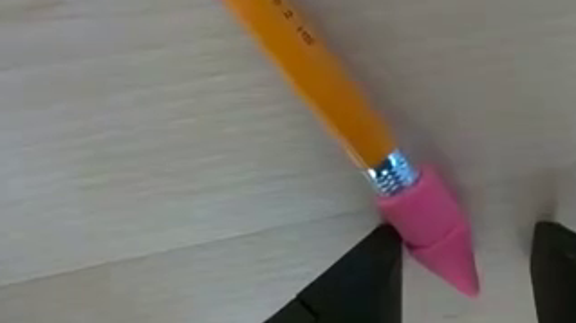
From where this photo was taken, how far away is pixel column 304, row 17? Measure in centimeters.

9.0

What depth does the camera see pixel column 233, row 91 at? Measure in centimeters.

9.9

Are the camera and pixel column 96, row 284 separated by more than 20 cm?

no

